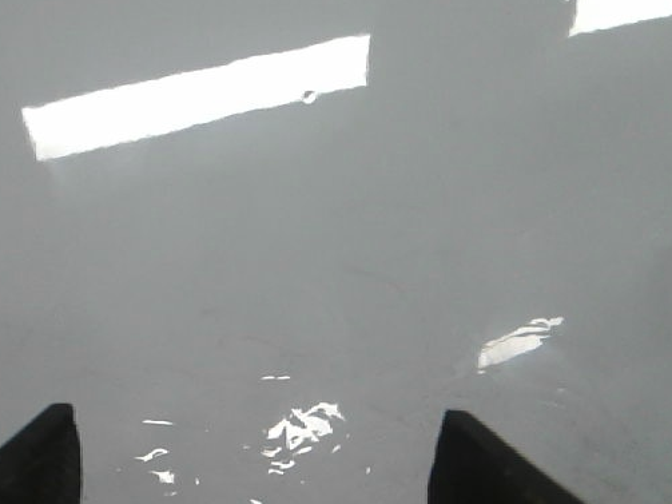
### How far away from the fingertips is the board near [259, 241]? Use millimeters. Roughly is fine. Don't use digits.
One hundred thirty-five millimetres

